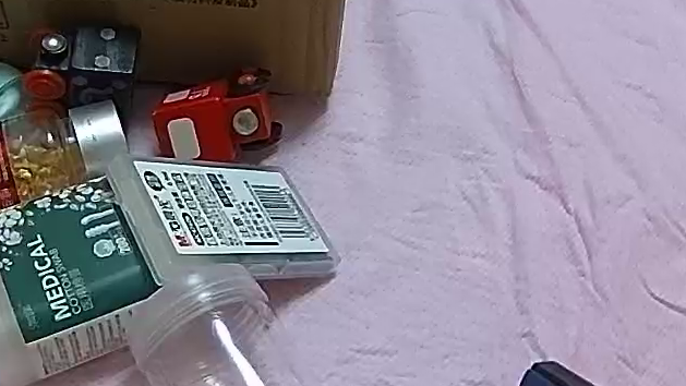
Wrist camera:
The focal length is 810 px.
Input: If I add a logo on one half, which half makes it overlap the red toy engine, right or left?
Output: left
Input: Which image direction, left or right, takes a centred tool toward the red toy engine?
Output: left
